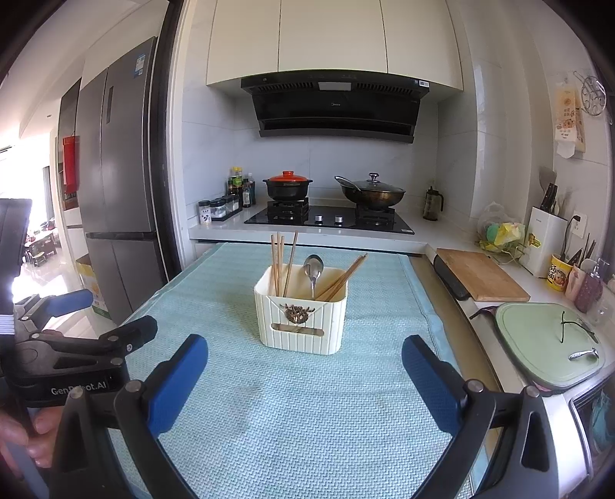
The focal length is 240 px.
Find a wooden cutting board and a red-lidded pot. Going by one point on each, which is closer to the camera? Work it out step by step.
Wooden cutting board: pixel (487, 283), depth ~ 49.6 cm
Red-lidded pot: pixel (287, 186), depth ~ 106.9 cm
Compare the depths: 49.6 < 106.9
Answer: wooden cutting board
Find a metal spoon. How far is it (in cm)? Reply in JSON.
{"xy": [312, 265], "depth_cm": 48.7}
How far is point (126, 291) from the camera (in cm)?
118.2
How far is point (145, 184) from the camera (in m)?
0.856
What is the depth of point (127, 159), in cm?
81.9
